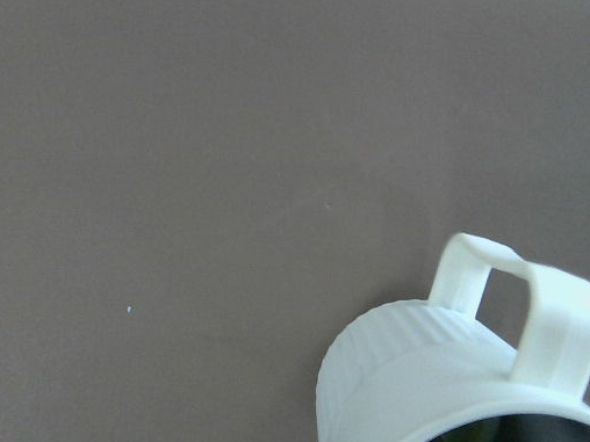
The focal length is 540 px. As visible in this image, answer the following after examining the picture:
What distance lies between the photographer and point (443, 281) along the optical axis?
0.726 ft

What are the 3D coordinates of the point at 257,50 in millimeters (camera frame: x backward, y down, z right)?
(-217, -69, -15)

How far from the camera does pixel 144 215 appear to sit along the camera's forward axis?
0.219m

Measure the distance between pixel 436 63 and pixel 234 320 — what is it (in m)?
0.134

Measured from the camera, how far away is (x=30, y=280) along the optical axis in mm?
219

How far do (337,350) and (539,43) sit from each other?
0.488ft

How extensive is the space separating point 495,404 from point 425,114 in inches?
4.66

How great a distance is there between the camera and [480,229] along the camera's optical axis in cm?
22.2

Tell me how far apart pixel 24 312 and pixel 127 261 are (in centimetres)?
4.6

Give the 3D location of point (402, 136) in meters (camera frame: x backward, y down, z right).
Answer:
(-0.220, -0.035, 0.044)

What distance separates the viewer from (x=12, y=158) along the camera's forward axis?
21.7cm

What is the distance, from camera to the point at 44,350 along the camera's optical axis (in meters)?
0.221

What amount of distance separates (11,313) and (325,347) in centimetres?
12.9

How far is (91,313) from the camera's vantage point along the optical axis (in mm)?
220

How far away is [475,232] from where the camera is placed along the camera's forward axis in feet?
0.729

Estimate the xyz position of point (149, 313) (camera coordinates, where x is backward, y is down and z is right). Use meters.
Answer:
(-0.221, 0.038, -0.059)

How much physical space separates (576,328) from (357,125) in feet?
0.357

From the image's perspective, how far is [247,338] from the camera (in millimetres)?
222
